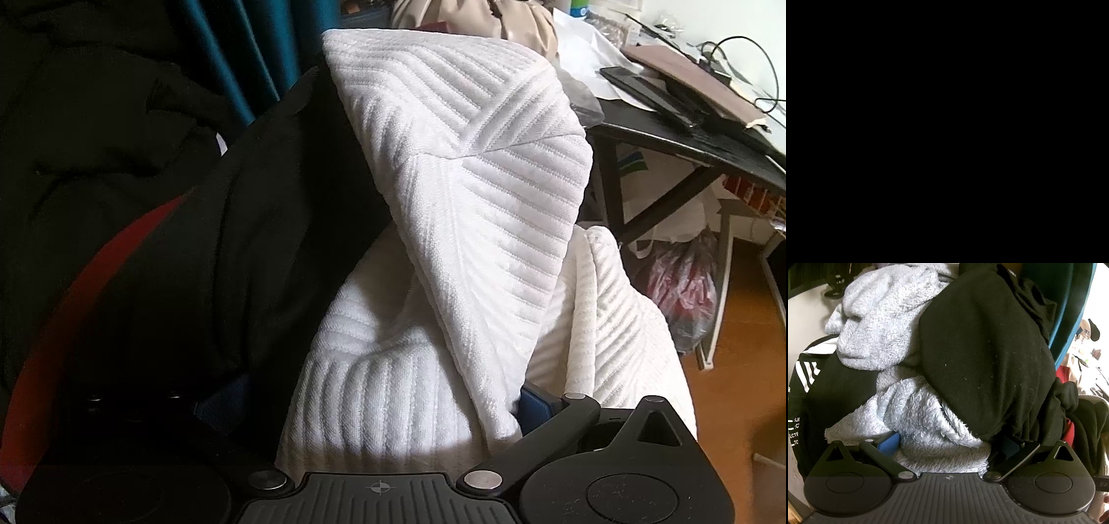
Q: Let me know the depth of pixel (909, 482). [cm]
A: 5.5
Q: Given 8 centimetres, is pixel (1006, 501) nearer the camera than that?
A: Yes
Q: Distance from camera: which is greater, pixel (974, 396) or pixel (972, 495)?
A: pixel (974, 396)
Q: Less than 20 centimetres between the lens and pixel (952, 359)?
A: Yes
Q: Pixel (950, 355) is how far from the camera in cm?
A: 11.3
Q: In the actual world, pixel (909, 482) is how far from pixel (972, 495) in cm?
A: 2.8
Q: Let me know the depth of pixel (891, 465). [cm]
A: 6.6
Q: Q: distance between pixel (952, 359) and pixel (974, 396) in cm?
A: 3.3
